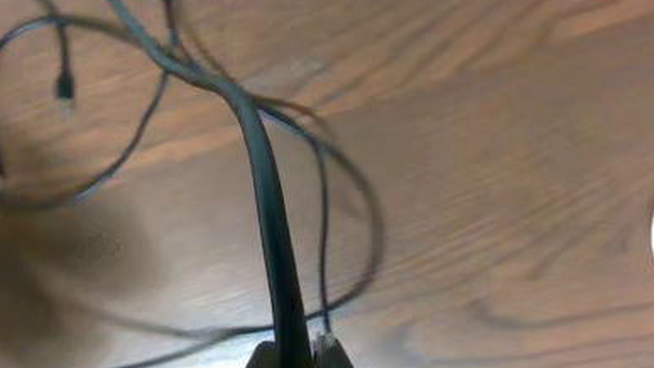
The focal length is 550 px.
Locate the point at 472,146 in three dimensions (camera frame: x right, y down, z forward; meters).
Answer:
(0.118, -0.031, 0.460)

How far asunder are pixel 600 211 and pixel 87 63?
444mm

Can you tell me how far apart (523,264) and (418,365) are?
119 mm

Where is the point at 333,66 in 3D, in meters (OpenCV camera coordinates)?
(0.005, -0.097, 0.460)

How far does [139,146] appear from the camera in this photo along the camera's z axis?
45.2cm

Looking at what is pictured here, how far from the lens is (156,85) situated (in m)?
0.455

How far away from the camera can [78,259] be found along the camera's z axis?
447 millimetres

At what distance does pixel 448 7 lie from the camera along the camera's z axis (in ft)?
1.525

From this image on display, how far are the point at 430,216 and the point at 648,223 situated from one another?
17.6 centimetres

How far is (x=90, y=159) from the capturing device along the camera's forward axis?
1.478ft

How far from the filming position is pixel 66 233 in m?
0.447

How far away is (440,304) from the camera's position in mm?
454

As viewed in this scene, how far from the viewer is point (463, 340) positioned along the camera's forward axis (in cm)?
45.4

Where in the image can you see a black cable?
(262, 183)

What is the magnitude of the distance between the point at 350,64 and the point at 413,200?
12.3 centimetres
